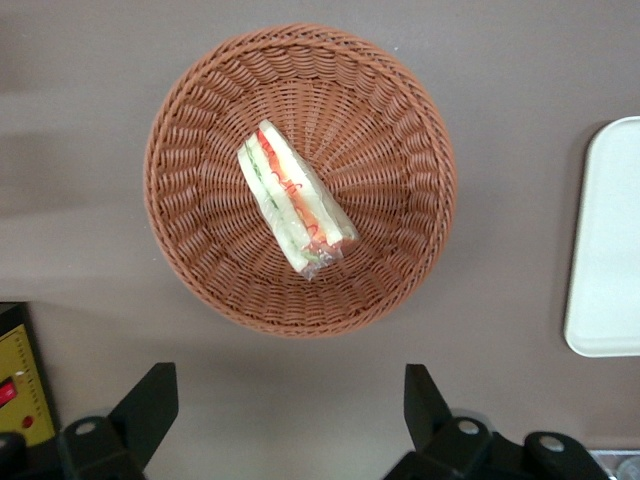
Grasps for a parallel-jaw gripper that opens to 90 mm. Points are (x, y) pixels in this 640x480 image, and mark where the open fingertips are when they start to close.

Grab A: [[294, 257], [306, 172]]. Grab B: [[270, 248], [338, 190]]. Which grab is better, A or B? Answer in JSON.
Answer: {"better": "B", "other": "slips"}

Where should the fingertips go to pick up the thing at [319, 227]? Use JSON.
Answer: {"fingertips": [[264, 236], [330, 187]]}

